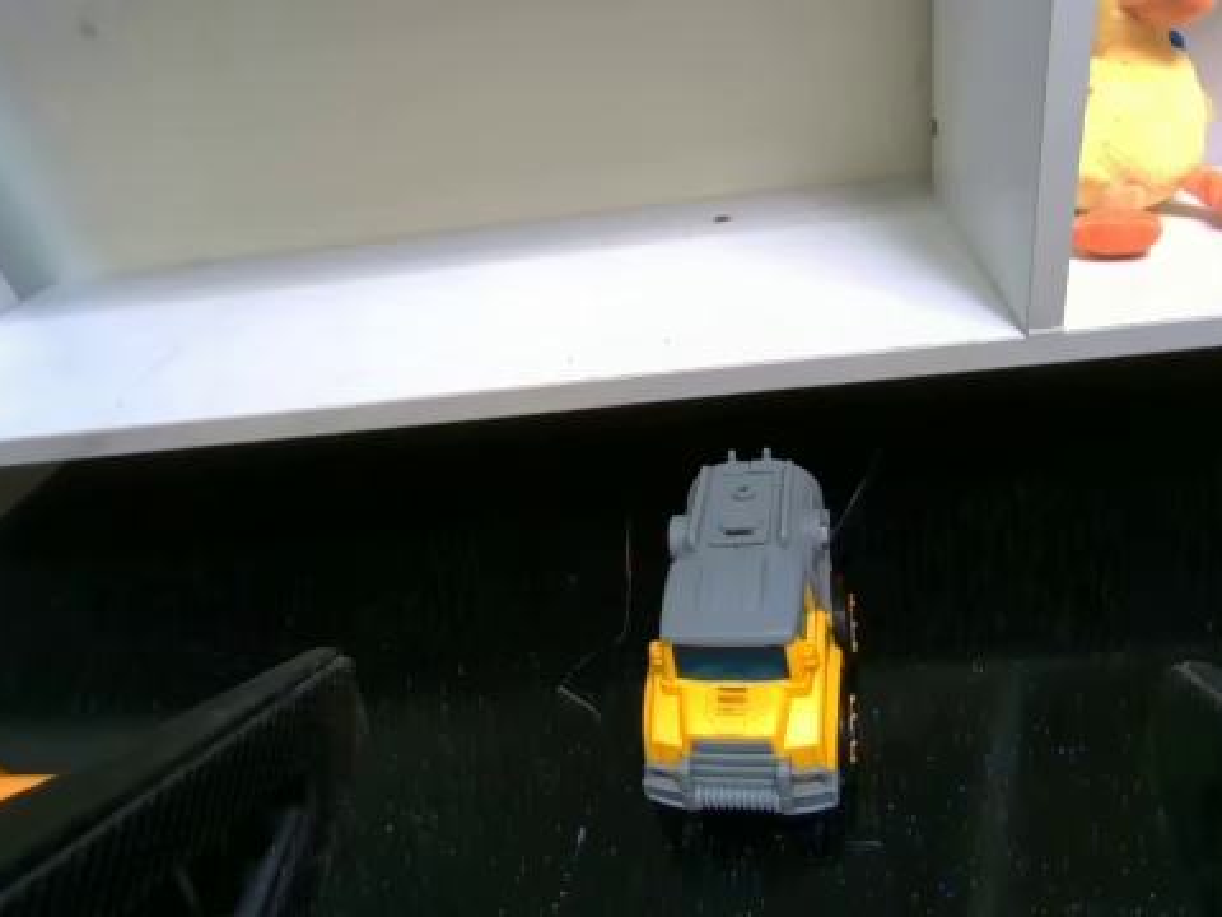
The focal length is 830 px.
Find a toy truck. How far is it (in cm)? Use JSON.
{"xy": [749, 691], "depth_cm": 23.0}
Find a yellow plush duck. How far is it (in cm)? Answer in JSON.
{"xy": [1149, 115], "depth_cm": 33.2}
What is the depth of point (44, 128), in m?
0.448
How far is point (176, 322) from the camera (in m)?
0.414
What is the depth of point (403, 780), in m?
0.284
